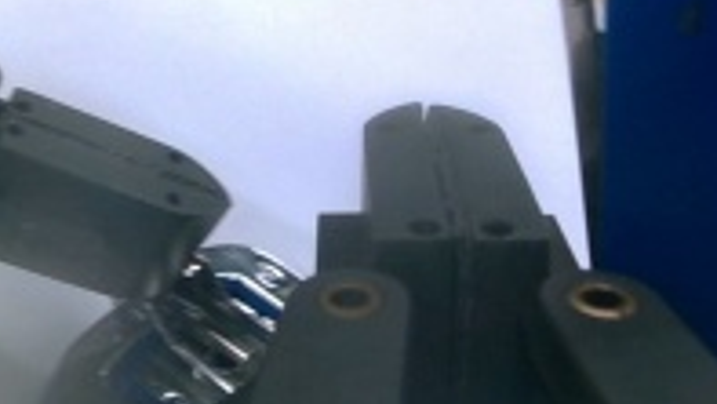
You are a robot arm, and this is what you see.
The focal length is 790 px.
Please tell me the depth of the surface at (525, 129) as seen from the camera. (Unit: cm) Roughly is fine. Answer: 23 cm.
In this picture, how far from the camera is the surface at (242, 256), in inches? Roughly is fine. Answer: 7 in.
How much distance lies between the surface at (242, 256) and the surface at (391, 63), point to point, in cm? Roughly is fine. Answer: 10 cm.
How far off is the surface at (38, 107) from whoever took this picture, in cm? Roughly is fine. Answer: 13 cm.
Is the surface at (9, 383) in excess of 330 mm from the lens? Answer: No.
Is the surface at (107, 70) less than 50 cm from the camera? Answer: Yes.
